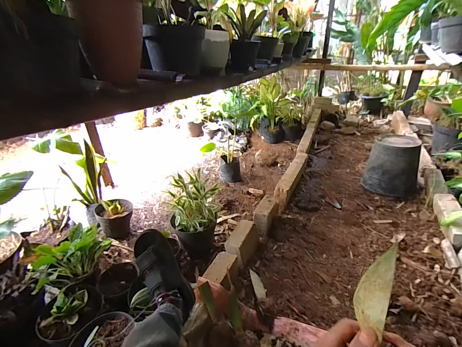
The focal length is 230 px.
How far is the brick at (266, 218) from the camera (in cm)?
122.2
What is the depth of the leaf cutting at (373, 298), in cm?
26.2
